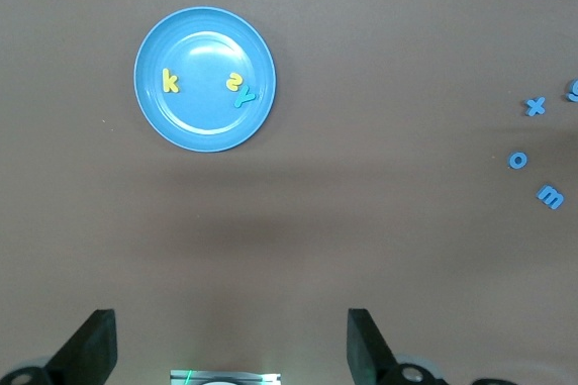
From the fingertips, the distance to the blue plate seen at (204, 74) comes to 0.447 m.
